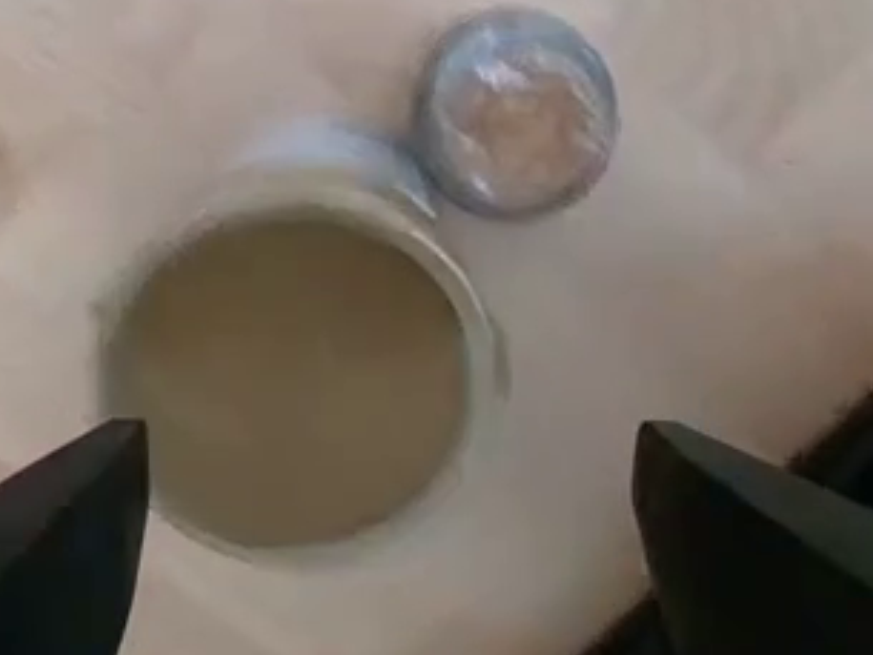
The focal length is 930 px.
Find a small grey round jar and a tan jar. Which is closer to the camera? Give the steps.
Small grey round jar: at (516, 112), depth ≈ 17.6 cm
Tan jar: at (296, 373), depth ≈ 13.6 cm
Comparison: 13.6 < 17.6
Closer: tan jar
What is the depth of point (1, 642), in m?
0.066
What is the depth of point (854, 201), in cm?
23.2
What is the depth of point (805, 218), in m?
0.234
